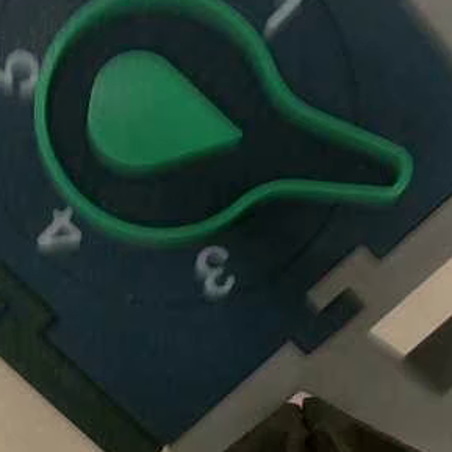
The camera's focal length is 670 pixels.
- How wide is the green knob at (183, 121) from the gripper's point of view? A rough figure will do.
- 1 inch, roughly.
